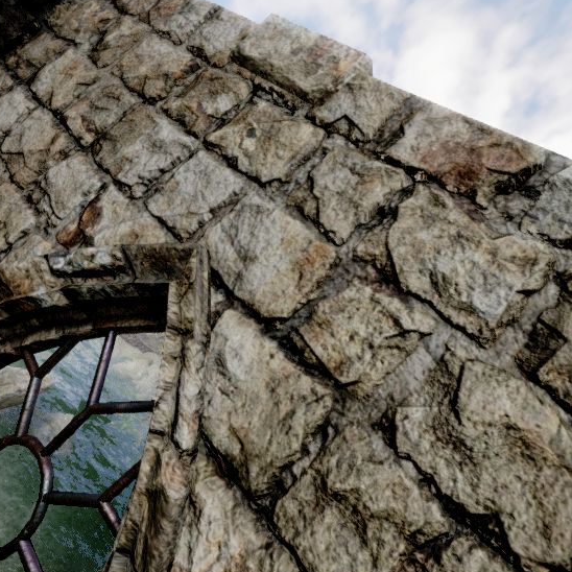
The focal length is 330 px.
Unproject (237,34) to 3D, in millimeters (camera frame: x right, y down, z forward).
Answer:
(-273, -1415, 1933)

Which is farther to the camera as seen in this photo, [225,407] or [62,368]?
[62,368]

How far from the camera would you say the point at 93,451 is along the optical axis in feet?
67.6

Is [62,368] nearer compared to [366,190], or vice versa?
[366,190]

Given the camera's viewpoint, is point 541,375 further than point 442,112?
No

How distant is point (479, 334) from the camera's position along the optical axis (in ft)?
3.40

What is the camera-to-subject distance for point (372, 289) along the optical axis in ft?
3.85

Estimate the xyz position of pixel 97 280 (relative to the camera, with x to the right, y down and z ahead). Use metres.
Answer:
(-0.82, -0.02, 1.47)

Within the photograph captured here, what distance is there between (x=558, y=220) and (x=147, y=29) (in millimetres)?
2513

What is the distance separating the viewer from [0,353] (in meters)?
1.66

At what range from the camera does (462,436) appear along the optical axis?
943 millimetres

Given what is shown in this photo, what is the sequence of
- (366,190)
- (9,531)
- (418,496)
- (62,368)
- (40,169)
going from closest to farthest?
(418,496)
(366,190)
(40,169)
(9,531)
(62,368)

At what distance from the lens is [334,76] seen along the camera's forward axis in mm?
1587

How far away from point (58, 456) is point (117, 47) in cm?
2252

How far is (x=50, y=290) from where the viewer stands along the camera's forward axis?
1484 millimetres

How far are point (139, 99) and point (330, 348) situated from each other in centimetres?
178

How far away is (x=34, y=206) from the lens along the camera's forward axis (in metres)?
1.78

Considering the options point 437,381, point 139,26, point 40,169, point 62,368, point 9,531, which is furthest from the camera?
point 62,368

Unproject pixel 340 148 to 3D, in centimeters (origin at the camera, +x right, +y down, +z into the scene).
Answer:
(24, -59, 145)

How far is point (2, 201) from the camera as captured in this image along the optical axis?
6.10 ft

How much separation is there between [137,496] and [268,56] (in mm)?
2020

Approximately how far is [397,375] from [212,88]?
5.58 ft

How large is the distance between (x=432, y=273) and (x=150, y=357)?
4083cm
